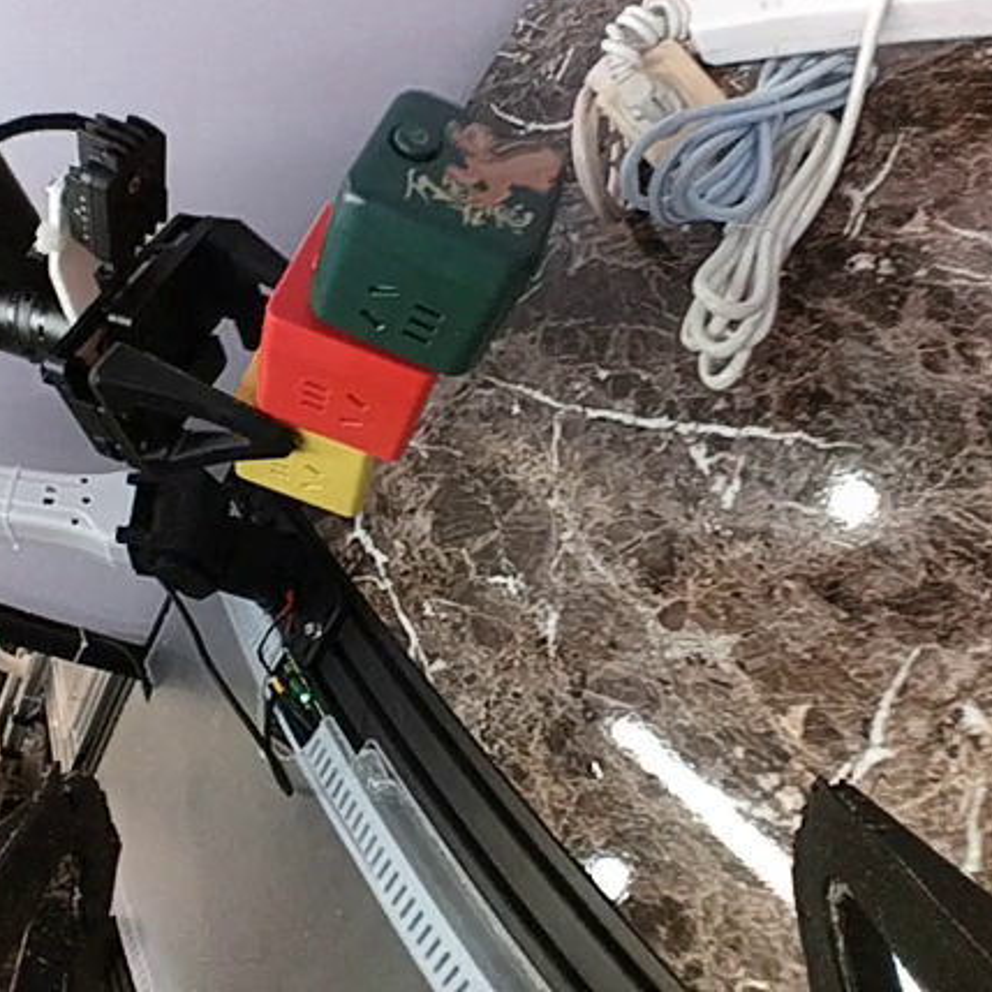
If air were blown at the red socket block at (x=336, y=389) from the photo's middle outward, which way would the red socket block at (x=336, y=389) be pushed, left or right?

left

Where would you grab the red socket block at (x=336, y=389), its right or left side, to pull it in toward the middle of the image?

right

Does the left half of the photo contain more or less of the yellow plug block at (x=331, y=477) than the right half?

more

